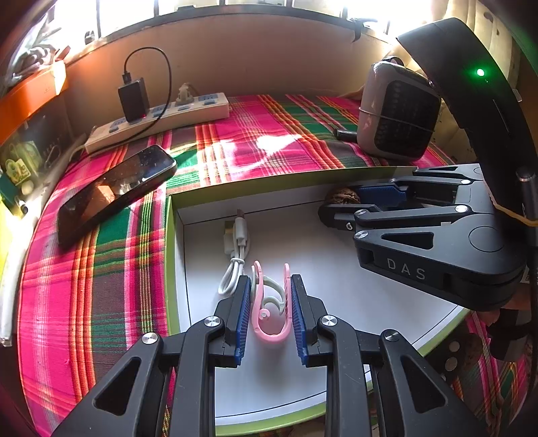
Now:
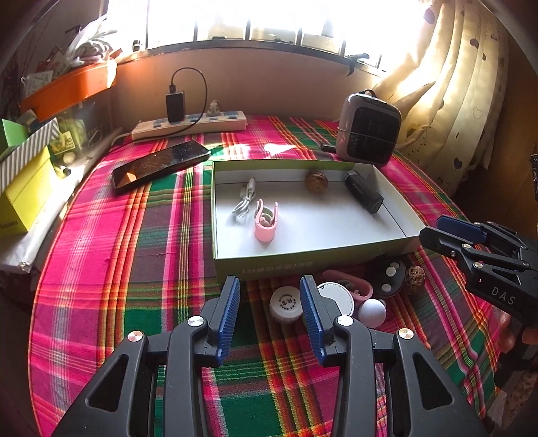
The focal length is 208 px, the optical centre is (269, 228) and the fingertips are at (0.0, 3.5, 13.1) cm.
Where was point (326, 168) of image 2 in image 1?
[355, 179]
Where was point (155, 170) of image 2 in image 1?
[103, 206]
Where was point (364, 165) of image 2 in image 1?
[406, 169]
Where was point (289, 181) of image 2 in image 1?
[297, 204]
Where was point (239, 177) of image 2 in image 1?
[220, 210]
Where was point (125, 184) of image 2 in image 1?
[68, 235]
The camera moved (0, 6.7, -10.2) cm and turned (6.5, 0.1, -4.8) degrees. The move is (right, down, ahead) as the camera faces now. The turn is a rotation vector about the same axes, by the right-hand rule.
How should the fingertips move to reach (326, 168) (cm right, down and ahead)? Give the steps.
In image 1: (355, 179)
Lens distortion: small
With the camera's turn undone = (355, 179) rotated by (-6.5, -0.1, 4.8) degrees = (356, 211)
Parallax in y = 211 - 168 = 43 px
Pixels from centre = 211 - 228 = -17 px
Depth = (focal length × move down - pixels from centre × move ahead) / parallax = (208 × 6.7 - (-17) × (-10.2)) / 43 = (1393.6 - 173.4) / 43 = 1220.2 / 43 = 28.4 cm
Right of the camera ≈ 8.3 cm
Down from the camera ≈ -8.6 cm
Offset = (right, down, depth) - fingertips = (8.3, -8.6, 28.4) - (0.0, 3.5, 13.1) = (8.3, -12.1, 15.3) cm
Between the fingers? no
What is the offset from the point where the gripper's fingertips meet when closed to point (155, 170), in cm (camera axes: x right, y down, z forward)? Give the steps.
In image 1: (103, 206)
Lens distortion: too large to triangulate
Depth by eye ≈ 25.8 cm
Right of the camera ≈ -16.3 cm
Down from the camera ≈ -8.3 cm
Offset = (right, down, depth) - fingertips = (-16.3, -8.3, 25.8) - (0.0, 3.5, 13.1) = (-16.3, -11.8, 12.7) cm
Between the fingers? no
